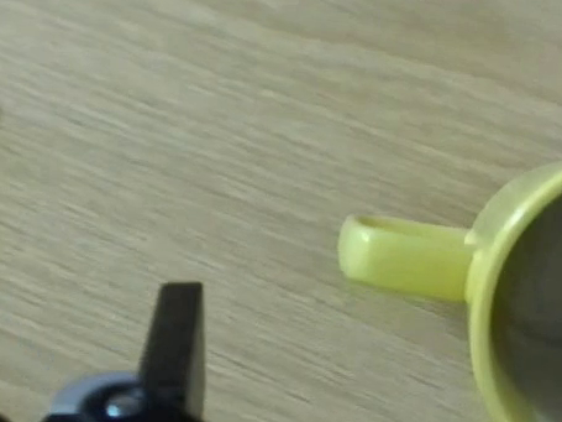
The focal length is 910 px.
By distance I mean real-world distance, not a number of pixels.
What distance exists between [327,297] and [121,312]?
7.6 cm

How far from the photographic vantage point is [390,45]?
0.319 metres

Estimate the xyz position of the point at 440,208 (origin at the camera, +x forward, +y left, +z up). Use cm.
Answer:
(32.6, -5.7, 0.1)

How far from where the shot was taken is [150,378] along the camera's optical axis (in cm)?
12.5

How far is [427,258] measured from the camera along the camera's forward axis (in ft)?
0.788

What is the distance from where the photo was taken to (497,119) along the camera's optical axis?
321mm

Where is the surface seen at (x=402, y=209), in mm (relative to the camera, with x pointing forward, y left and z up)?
(327, -44, 0)

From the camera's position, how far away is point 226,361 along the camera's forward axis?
336 millimetres

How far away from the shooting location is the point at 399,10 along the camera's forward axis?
1.039ft

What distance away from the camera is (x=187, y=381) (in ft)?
0.419

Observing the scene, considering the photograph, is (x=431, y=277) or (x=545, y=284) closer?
(x=431, y=277)

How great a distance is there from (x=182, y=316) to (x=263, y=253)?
18.8 centimetres

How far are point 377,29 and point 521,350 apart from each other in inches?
4.88

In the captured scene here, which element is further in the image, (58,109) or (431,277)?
(58,109)

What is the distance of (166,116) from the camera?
1.065ft

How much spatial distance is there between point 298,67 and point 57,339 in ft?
0.439

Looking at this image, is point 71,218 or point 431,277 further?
point 71,218

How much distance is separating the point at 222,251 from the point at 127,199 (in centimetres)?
3.9

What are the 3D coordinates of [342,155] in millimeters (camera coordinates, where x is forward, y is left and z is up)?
(324, -22, 20)

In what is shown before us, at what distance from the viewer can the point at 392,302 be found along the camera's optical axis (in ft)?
1.088

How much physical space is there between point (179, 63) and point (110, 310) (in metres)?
0.094
